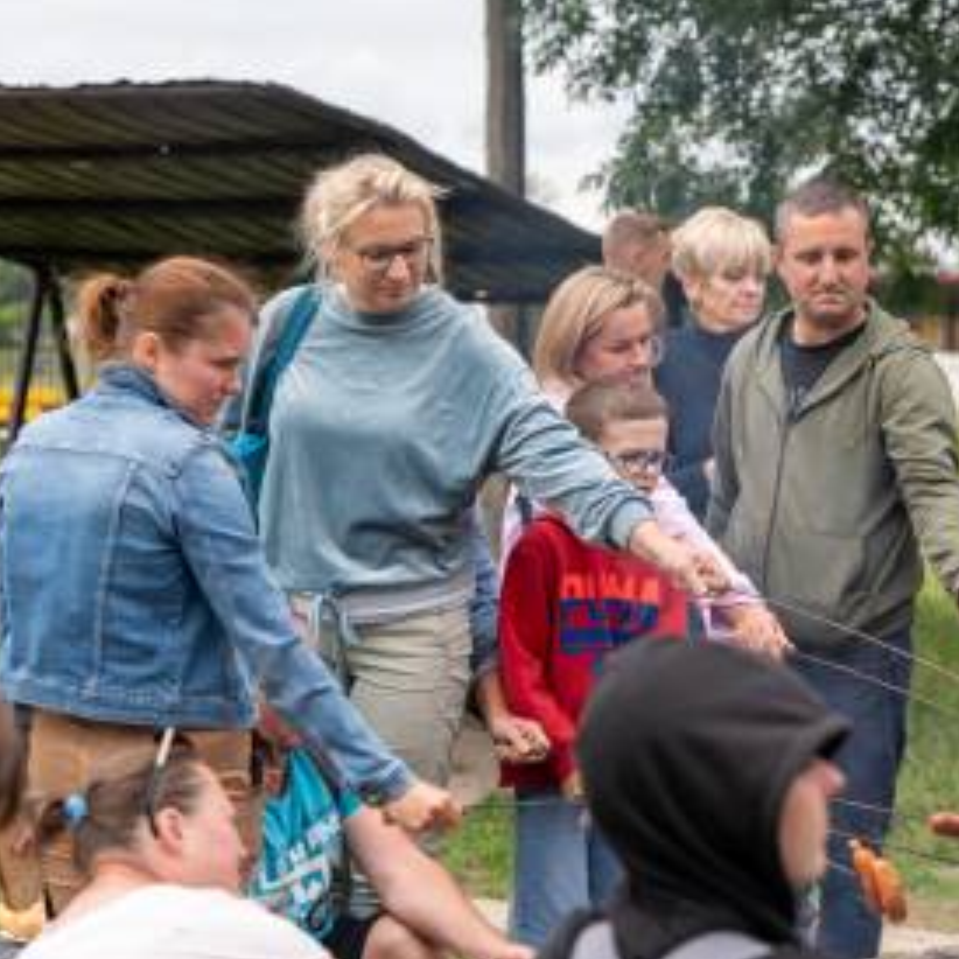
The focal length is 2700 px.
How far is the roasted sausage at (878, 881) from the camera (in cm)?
540.2
